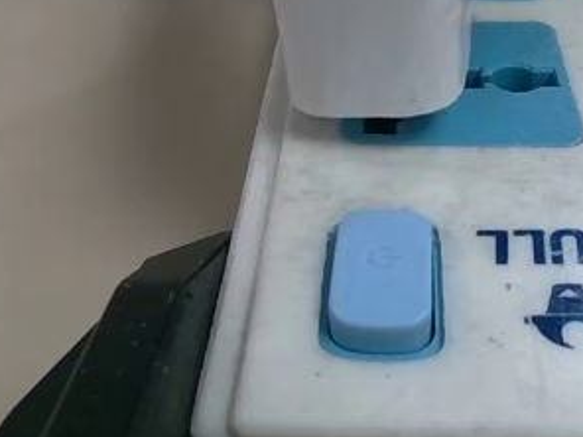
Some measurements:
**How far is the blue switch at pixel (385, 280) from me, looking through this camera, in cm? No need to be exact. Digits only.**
8

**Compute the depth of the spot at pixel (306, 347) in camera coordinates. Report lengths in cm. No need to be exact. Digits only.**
8

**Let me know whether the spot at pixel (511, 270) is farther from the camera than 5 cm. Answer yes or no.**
yes

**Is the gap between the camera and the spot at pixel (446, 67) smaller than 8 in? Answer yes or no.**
yes

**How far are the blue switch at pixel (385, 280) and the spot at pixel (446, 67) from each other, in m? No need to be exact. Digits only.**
0.03

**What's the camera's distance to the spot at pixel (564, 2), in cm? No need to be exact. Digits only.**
13

